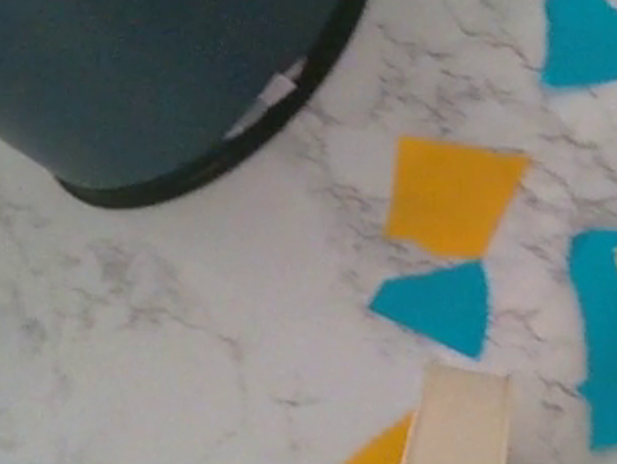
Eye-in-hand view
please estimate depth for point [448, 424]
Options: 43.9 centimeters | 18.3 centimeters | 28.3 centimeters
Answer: 18.3 centimeters
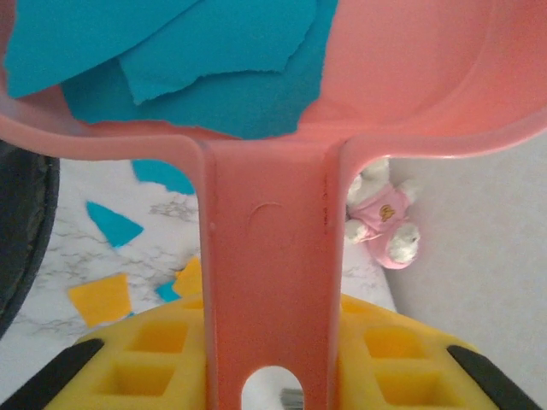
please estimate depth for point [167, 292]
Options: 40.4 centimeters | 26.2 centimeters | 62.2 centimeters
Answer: 40.4 centimeters
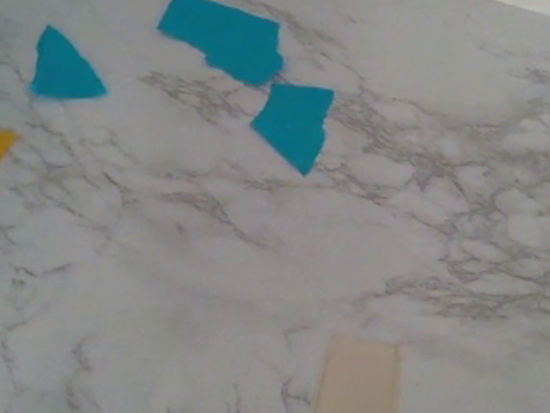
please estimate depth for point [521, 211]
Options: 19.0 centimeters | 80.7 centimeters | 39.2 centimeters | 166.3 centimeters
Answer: 39.2 centimeters
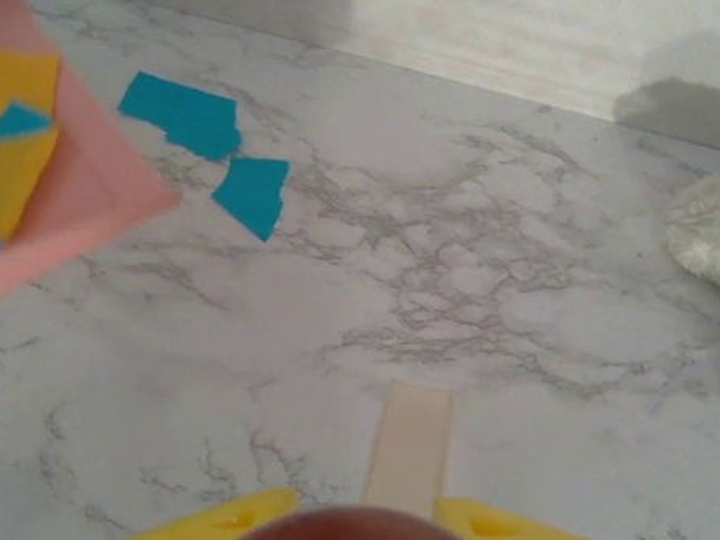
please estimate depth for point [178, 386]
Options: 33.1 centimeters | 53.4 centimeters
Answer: 33.1 centimeters
